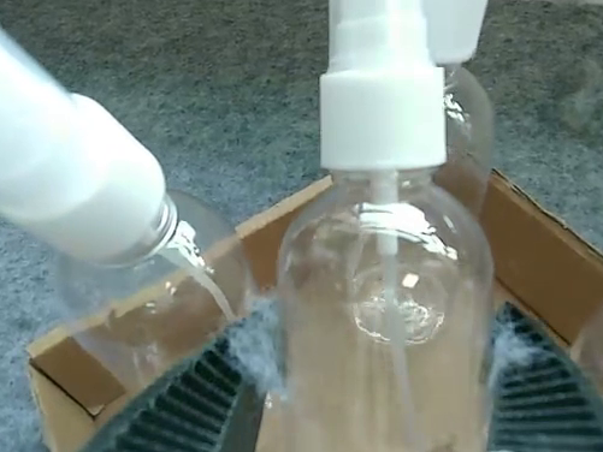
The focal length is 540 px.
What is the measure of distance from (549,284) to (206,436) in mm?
131

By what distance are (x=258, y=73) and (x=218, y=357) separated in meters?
0.216

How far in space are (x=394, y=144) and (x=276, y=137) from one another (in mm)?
174

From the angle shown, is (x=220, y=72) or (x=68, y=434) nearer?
(x=68, y=434)

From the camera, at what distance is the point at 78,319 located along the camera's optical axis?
10.9cm

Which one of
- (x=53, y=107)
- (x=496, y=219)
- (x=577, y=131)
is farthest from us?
(x=577, y=131)

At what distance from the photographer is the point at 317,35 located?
1.015 ft

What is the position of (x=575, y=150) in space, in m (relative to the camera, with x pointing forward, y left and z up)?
(0.236, -0.118, 0.032)

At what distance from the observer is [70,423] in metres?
0.161

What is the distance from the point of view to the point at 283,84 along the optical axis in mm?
286

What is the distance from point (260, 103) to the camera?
0.279 meters

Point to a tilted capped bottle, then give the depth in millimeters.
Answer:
(94, 204), 84 millimeters

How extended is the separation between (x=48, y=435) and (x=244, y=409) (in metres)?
0.071

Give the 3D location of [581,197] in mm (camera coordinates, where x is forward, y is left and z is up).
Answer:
(220, -113, 11)

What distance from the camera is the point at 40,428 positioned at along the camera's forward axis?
185 millimetres

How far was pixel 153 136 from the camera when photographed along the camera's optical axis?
272 mm

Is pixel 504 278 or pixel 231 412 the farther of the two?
pixel 504 278

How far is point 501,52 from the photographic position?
0.282 m
